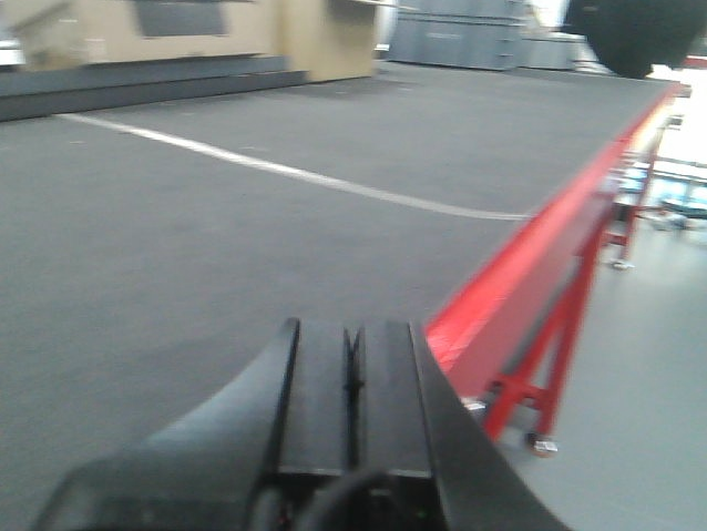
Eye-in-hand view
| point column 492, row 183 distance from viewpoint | 0.77 m |
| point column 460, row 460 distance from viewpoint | 0.08 m |
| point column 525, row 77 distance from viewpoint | 2.30 m |
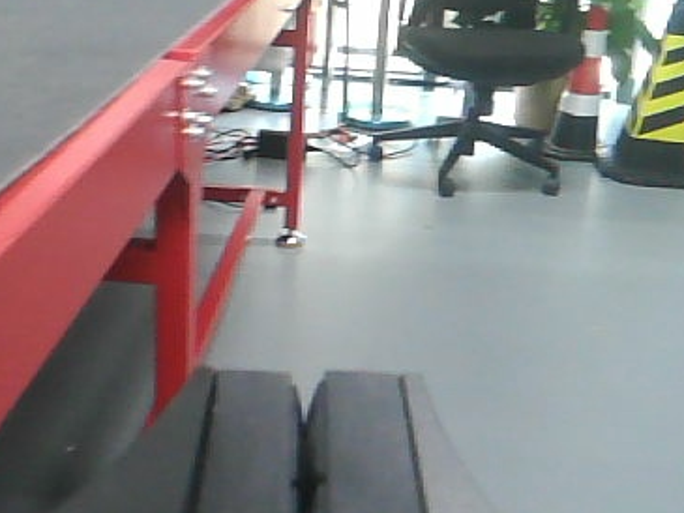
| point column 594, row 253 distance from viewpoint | 2.60 m |
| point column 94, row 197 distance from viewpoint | 0.63 m |
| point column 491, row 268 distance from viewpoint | 2.46 m |
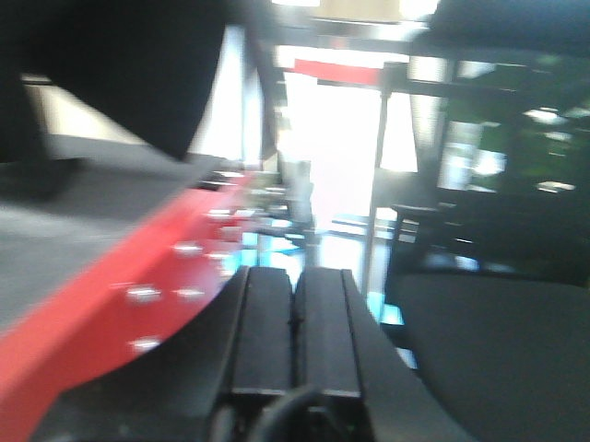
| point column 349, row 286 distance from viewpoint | 0.10 m |
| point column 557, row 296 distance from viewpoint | 0.94 m |
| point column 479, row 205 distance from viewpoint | 0.98 m |
